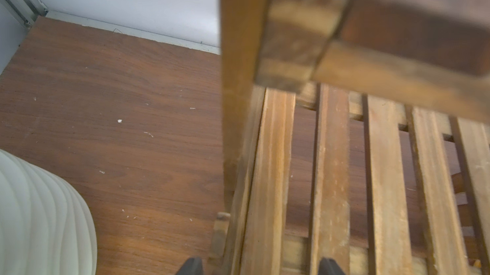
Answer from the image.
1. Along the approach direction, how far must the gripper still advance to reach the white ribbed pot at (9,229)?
Looks like 2 cm.
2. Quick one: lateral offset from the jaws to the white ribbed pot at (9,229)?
Estimate: 13 cm left.
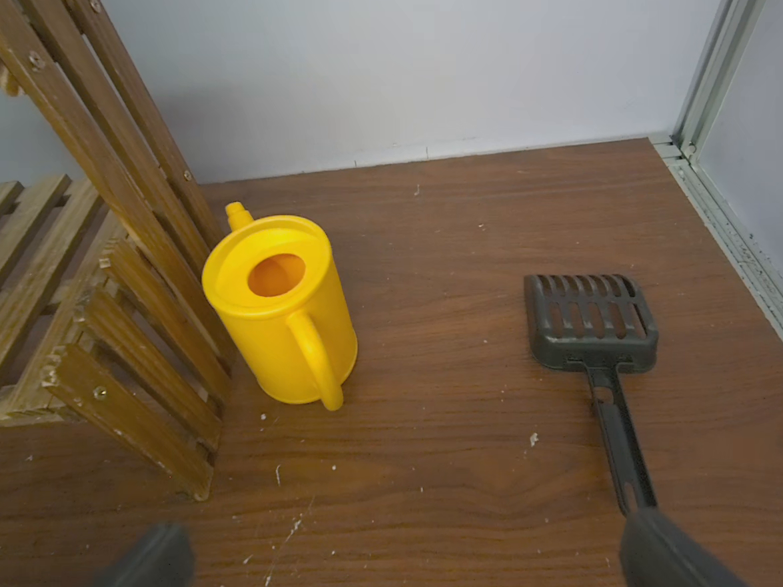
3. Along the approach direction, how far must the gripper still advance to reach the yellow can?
Looks like 20 cm.
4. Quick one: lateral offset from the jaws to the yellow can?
Estimate: 8 cm left.
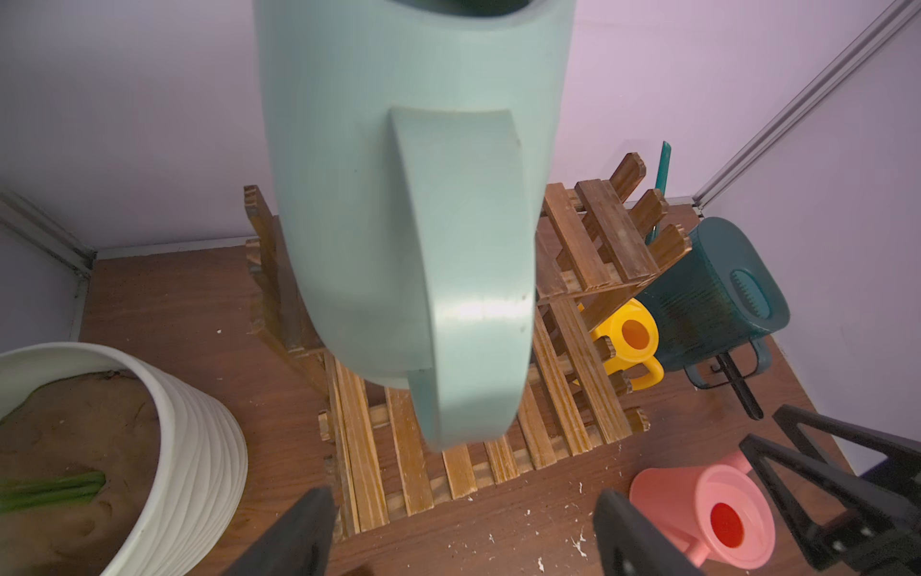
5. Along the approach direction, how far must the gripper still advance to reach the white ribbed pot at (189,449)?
Looks like 14 cm.
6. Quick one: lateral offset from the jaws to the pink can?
Estimate: 29 cm right.
